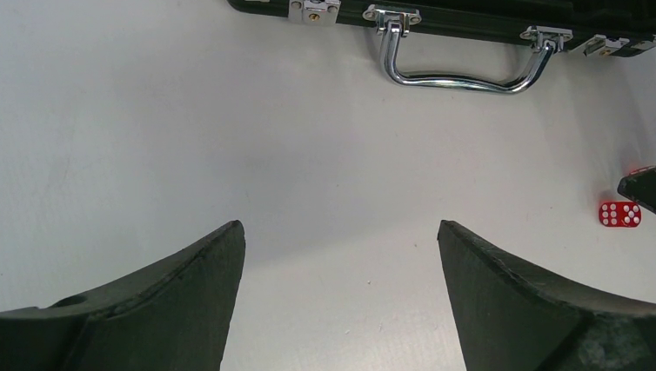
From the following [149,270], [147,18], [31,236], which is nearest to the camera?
[149,270]

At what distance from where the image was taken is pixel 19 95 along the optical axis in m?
0.21

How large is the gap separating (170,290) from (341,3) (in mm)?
183

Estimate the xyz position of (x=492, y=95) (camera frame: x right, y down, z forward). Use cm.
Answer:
(11.6, -6.4, 25.7)

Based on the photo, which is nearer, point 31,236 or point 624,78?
point 31,236

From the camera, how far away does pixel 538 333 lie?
72 millimetres

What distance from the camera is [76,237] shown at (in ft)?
0.67

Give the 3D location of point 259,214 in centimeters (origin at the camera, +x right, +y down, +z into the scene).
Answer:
(-4.0, 1.7, 22.1)

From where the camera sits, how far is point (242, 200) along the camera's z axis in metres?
0.22

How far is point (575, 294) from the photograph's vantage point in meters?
0.07

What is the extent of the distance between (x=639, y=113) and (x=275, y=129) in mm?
278

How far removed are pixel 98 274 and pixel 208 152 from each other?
8.7cm

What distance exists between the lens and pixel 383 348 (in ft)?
0.73

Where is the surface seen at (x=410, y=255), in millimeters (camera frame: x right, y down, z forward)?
(52, 44, 233)

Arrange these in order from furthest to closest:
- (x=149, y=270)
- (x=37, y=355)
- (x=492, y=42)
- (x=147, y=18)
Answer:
(x=492, y=42) > (x=147, y=18) > (x=149, y=270) > (x=37, y=355)

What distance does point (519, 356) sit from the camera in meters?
0.08

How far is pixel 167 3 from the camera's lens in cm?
22.8

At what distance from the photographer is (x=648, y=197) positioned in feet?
0.78

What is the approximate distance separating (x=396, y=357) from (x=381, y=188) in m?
0.10

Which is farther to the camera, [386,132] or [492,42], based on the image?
[492,42]

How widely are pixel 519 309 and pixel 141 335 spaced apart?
79 mm

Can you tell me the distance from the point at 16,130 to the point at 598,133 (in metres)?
0.37

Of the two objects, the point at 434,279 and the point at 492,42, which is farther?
the point at 492,42
